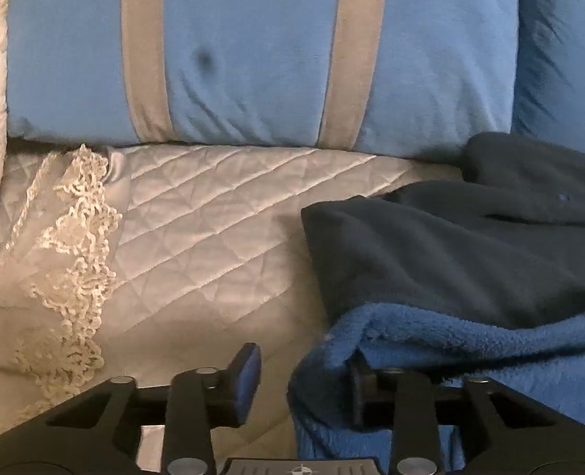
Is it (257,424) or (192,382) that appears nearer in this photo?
(192,382)

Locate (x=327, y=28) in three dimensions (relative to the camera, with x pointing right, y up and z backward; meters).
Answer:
(0.028, 0.179, -0.295)

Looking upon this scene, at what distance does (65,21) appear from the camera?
0.26 metres

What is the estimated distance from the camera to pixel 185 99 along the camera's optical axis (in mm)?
322

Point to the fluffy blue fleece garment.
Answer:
[540,371]

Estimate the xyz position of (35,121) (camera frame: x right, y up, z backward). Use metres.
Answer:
(-0.261, 0.122, -0.316)

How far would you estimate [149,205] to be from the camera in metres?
0.34

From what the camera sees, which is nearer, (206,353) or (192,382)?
(192,382)

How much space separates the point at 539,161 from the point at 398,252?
181mm

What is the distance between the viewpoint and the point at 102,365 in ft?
0.79

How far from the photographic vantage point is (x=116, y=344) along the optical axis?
0.25m

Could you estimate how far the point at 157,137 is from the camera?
36.4cm

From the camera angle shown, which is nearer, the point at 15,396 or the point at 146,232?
the point at 15,396

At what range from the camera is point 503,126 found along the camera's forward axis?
327mm

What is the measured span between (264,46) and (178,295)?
0.21m

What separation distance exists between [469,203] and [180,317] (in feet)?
0.79

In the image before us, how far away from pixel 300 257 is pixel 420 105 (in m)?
0.18

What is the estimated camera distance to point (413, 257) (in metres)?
0.25
